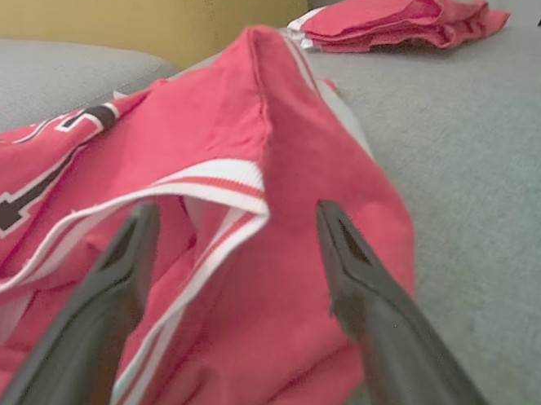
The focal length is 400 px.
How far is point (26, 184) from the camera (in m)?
0.136
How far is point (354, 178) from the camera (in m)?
0.132
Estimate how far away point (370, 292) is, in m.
0.077
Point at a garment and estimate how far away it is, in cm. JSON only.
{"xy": [356, 24], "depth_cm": 36.0}
